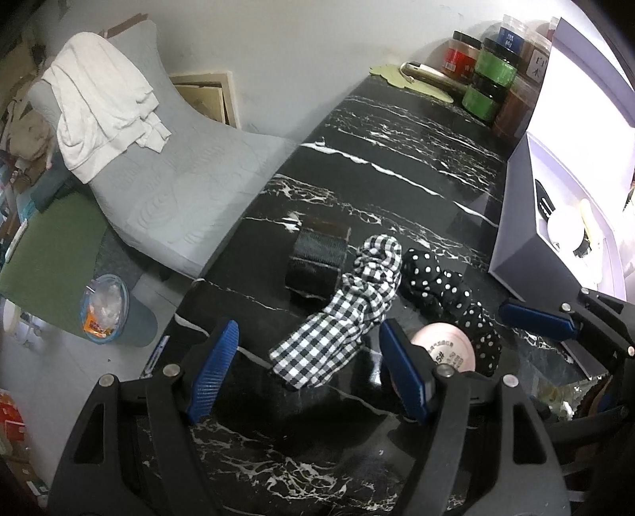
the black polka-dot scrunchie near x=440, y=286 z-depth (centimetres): 13.1
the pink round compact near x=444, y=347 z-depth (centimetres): 10.9
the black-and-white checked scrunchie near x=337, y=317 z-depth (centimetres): 10.6
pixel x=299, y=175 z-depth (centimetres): 19.8
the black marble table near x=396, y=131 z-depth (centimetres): 24.4
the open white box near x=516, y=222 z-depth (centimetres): 14.4
